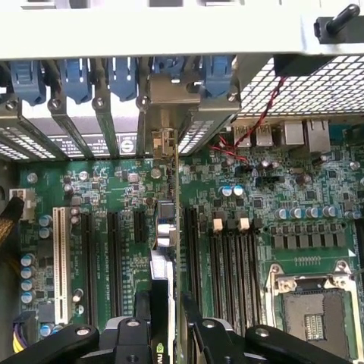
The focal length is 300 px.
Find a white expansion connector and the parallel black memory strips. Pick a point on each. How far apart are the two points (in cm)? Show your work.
White expansion connector: pixel (59, 258), depth ≈ 22.8 cm
Parallel black memory strips: pixel (235, 254), depth ≈ 23.9 cm
Offset in the image plane ≈ 13.8 cm
Depth offset = 23.9 − 22.8 = 1.1 cm
Total distance = √(offset in the image plane² + depth offset²) = √(13.8² + 1.1²) = 13.8 cm
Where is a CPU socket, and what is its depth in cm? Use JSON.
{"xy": [312, 311], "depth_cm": 23.6}
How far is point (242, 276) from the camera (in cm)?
23.8
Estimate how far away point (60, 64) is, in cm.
11.9
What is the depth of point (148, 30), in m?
0.097
